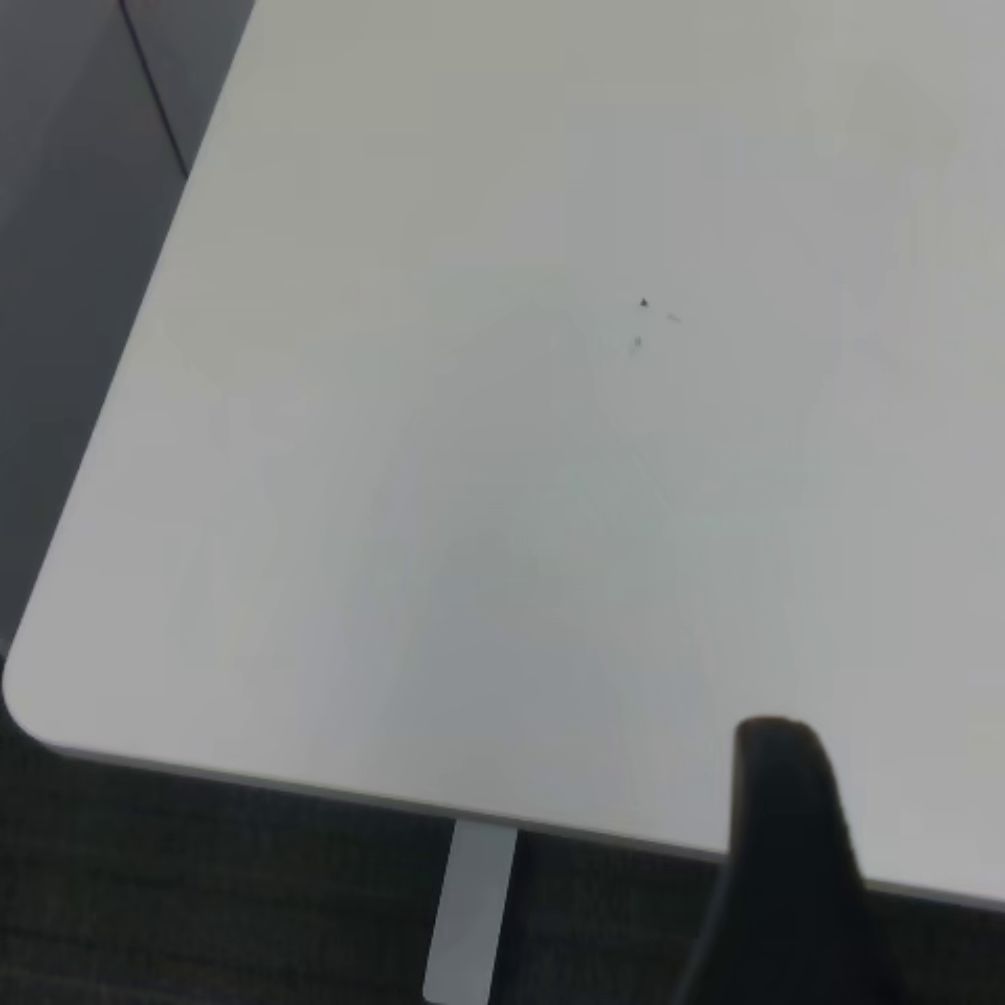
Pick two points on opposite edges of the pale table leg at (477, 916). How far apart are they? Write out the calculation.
Real size ≈ 5.8 cm
Opposite edges: (438, 910), (500, 921)
Size in the image = √((500 - 438)² + (921 - 910)²) = 63 px
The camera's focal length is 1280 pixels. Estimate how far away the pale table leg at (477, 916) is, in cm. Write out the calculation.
Distance from the camera = focal length × real size / size in the image = 1280 × 5.8 / 63 = 117.8 cm
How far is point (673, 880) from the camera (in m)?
1.226
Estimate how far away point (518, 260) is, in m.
0.581
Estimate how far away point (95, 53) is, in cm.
93.9
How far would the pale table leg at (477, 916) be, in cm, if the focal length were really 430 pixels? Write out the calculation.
Distance from the camera = focal length × real size / size in the image = 430 × 5.8 / 63 = 39.6 cm
